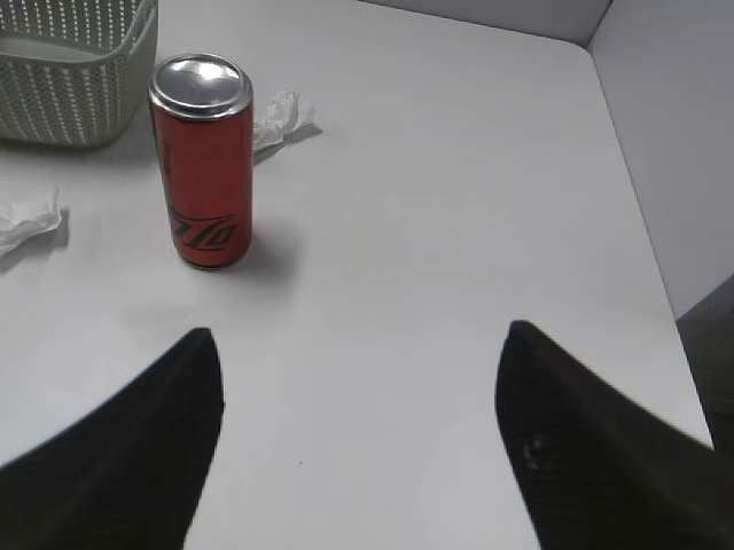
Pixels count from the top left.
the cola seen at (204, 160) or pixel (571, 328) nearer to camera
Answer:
cola seen at (204, 160)
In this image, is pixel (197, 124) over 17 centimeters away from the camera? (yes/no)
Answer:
yes
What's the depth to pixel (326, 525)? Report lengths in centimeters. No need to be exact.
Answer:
31
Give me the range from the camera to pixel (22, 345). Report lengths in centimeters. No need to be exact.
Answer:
34
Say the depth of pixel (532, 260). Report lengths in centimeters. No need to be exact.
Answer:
45
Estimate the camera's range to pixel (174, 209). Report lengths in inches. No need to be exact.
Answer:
14
